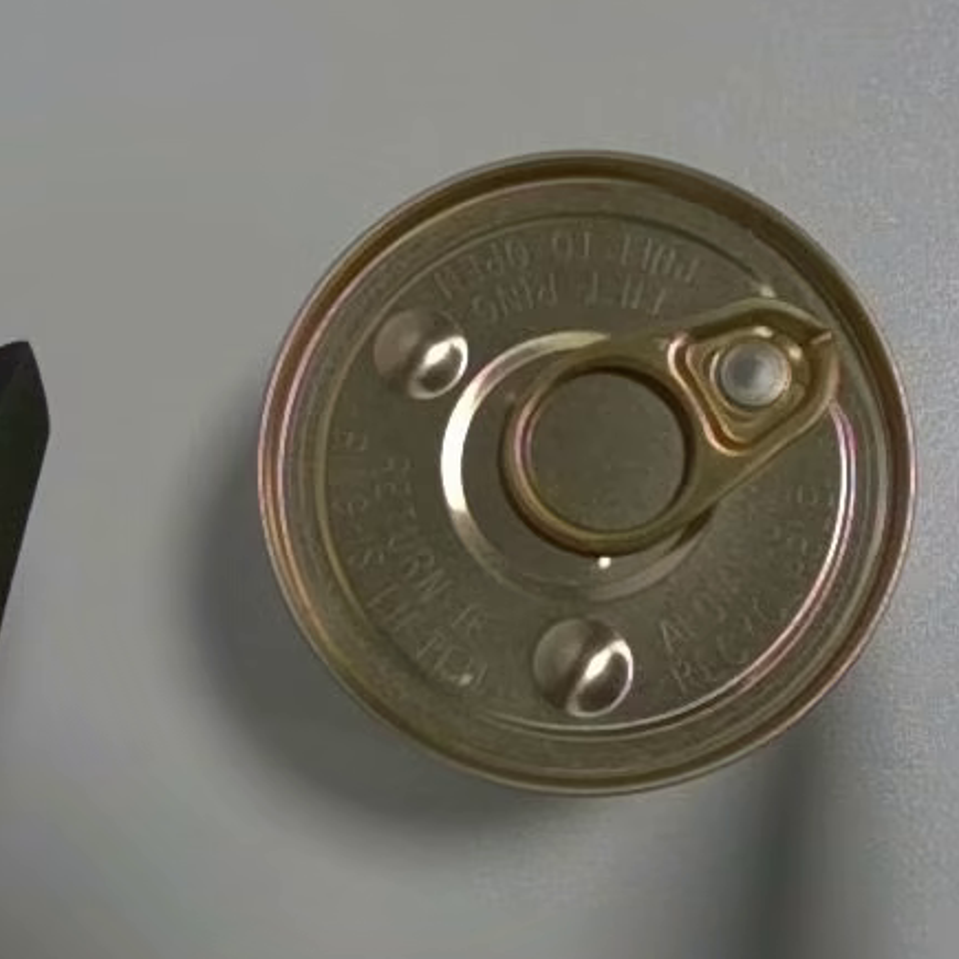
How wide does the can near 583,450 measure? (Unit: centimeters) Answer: 6.8 cm
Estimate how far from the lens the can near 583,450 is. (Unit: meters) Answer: 0.150 m
